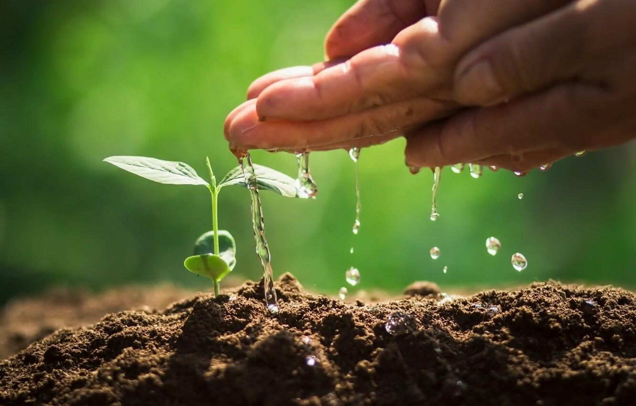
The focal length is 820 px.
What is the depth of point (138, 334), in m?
0.284
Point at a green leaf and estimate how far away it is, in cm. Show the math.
Location: (157, 169)
Edges: (105, 159), (206, 182)
Size in the image = √((206 - 105)² + (182 - 159)²) = 104 px
Physical size ≈ 3.7 cm
Distance = focal length · physical size / size in the image = 820 · 3.7 / 104 = 29.2 cm
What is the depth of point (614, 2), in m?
0.248
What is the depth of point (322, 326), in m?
0.277
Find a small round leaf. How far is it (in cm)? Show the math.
Location: (208, 266)
Edges: (183, 261), (231, 270)
Size in the image = √((231 - 183)² + (270 - 261)²) = 49 px
Physical size ≈ 1.7 cm
Distance = focal length · physical size / size in the image = 820 · 1.7 / 49 = 28.4 cm
